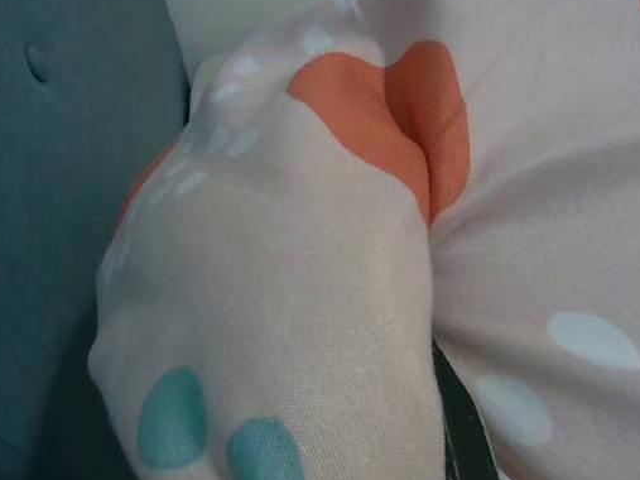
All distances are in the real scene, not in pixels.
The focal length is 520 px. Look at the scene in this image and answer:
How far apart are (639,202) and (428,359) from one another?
5.6 cm

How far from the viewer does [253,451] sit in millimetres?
65

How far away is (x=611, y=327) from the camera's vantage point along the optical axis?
0.282 ft

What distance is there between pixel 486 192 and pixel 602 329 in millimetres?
35

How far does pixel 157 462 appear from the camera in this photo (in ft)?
0.24

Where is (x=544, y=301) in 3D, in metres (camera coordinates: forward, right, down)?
(0.092, 0.040, 0.011)

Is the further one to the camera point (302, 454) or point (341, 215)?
point (341, 215)

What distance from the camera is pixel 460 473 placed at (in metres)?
0.07

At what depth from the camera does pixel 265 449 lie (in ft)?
0.21

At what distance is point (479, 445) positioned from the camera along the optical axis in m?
0.07

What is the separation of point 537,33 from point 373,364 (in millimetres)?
92

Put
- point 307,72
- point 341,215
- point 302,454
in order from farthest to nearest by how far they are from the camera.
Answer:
point 307,72
point 341,215
point 302,454

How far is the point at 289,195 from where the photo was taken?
0.09 metres

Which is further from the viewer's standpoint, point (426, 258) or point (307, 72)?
point (307, 72)

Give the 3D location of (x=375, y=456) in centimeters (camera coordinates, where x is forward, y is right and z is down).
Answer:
(6.4, 0.7, 2.7)

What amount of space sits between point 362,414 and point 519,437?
3.1 cm

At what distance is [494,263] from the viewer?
100 mm

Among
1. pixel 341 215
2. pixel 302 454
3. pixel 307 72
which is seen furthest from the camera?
pixel 307 72

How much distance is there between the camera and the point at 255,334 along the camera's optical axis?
7.3 centimetres

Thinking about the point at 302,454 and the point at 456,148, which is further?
the point at 456,148

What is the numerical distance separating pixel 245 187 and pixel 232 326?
3.4 cm

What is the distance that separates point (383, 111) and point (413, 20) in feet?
0.11

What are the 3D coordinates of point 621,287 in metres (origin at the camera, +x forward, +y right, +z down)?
(0.089, 0.052, 0.008)
